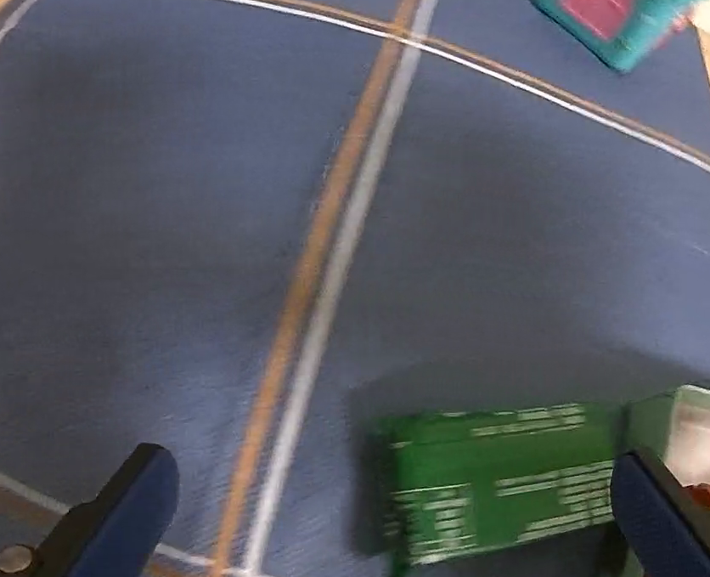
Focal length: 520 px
Where along the depth axis is the spot at (51, 400), counting from the camera? Tell me briefly.
149 mm.
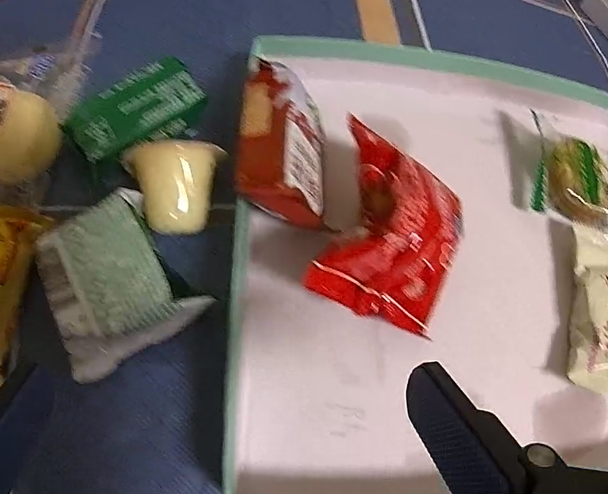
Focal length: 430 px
Where along the depth axis is the spot at (445, 87), counting from the camera? Tell me briefly.
242 mm.
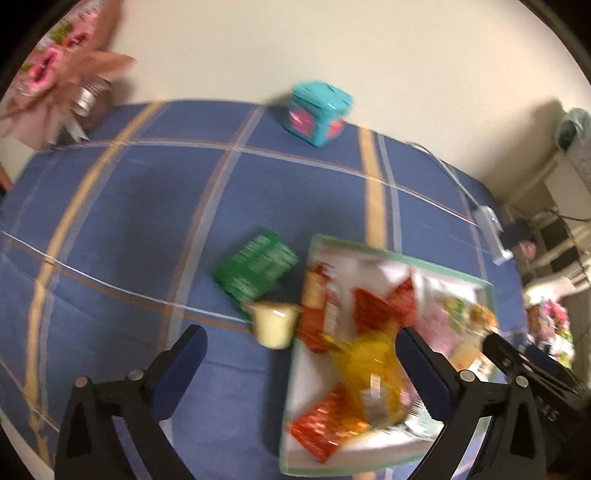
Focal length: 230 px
Where along the depth axis is the spot at (132, 354), counting from the camera? Tell me briefly.
165 mm.
